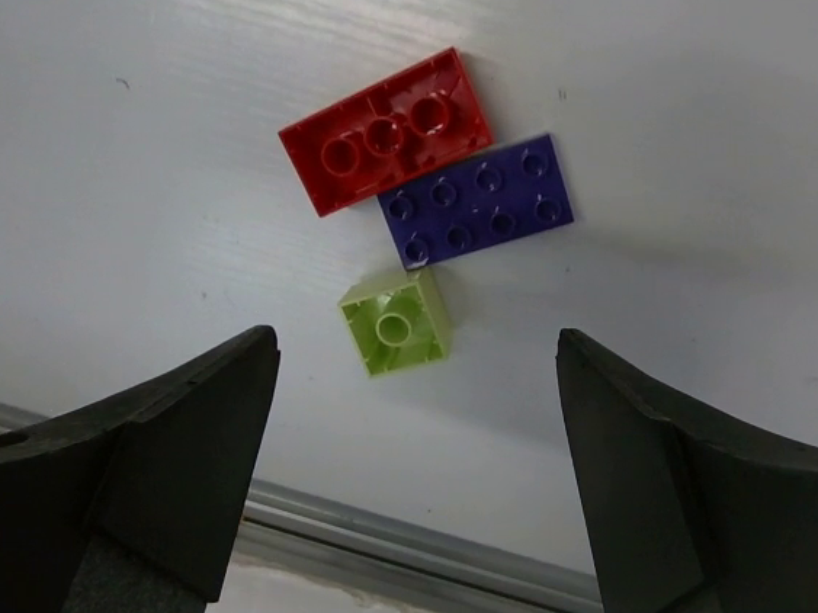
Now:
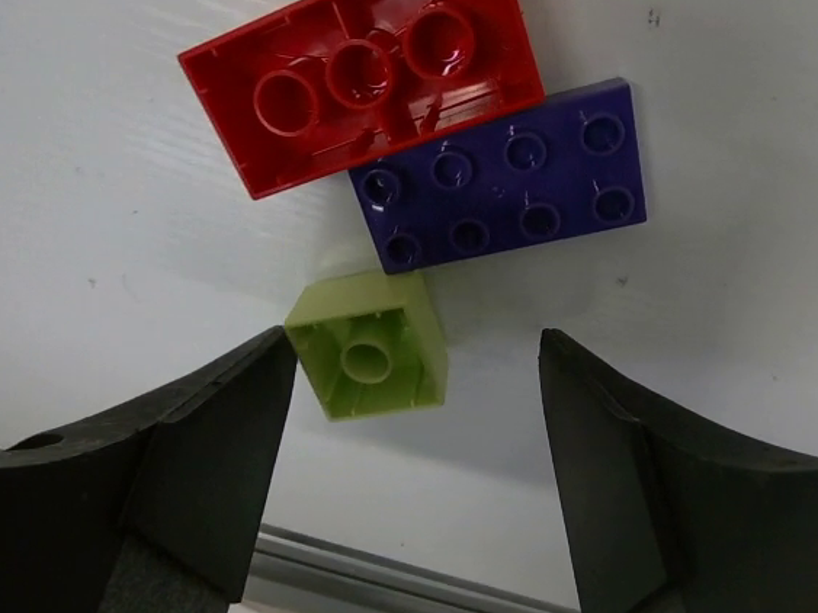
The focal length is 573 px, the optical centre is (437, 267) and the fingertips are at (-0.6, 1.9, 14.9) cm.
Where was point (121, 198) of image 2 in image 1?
[228, 234]
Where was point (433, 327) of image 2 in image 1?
[440, 307]
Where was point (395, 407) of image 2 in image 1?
[415, 363]
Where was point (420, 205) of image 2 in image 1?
[425, 219]
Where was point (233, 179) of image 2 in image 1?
[305, 212]
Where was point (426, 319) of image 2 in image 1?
[434, 299]
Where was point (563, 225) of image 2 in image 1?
[517, 226]
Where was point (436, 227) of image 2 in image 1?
[436, 233]
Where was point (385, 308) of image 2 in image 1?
[405, 288]
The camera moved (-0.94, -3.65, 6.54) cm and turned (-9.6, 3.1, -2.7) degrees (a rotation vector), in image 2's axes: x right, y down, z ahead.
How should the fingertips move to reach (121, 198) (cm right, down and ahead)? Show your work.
In image 1: (228, 234)
Lens distortion: small
With the camera's turn undone = (228, 234) rotated by (9.6, -3.1, 2.7) degrees = (190, 123)
Disparity in y = 123 - 198 = -75 px
Pixels from centre = 123 - 267 = -144 px
Depth = (focal length × move down - pixels from centre × move ahead) / disparity = (573 × (-3.65) - (-144) × 6.54) / (-75) = (-2091.45 - (-941.76)) / (-75) = -1149.69 / (-75) = 15.3 cm
Right of the camera = (x - centre x) × depth / focal length = (121 - 437) × 15.3 / 573 = -8.4 cm
Down from the camera = (y - centre y) × depth / focal length = (198 - 267) × 15.3 / 573 = -1.8 cm
From the fingertips = (right, down, depth) - fingertips = (-8.4, -1.8, 15.3) - (-0.6, 1.9, 14.9) = (-7.8, -3.7, 0.4) cm
Between the fingers? no
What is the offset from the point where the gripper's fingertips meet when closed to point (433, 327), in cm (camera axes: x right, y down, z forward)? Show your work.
In image 1: (440, 307)
Lens distortion: small
With the camera's turn undone = (440, 307) rotated by (9.6, -3.1, 2.7) degrees = (409, 210)
Disparity in y = 210 - 327 = -117 px
Pixels from centre = 210 - 267 = -57 px
Depth = (focal length × move down - pixels from centre × move ahead) / disparity = (573 × (-3.65) - (-57) × 6.54) / (-117) = (-2091.45 - (-372.78)) / (-117) = -1718.67 / (-117) = 14.7 cm
Right of the camera = (x - centre x) × depth / focal length = (433 - 437) × 14.7 / 573 = -0.1 cm
Down from the camera = (y - centre y) × depth / focal length = (327 - 267) × 14.7 / 573 = 1.5 cm
From the fingertips = (right, down, depth) - fingertips = (-0.1, 1.5, 14.7) - (-0.6, 1.9, 14.9) = (0.5, -0.4, -0.2) cm
Between the fingers? yes
